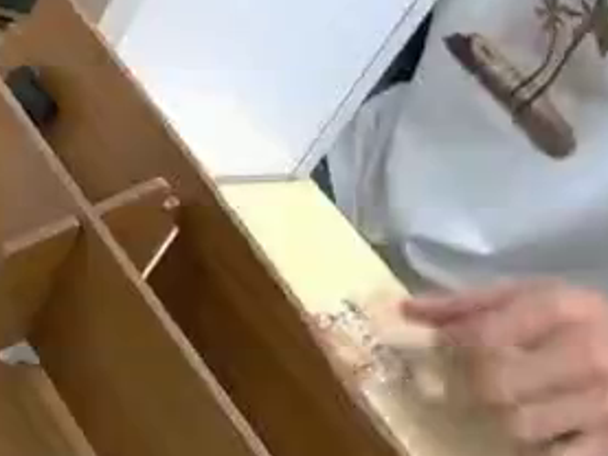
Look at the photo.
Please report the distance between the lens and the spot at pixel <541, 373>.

0.468 m

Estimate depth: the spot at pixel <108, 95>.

0.284 m

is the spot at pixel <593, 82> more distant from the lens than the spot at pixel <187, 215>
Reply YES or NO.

YES

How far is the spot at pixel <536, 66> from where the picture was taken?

0.713 m

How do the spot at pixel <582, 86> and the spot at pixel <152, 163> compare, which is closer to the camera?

the spot at pixel <152, 163>

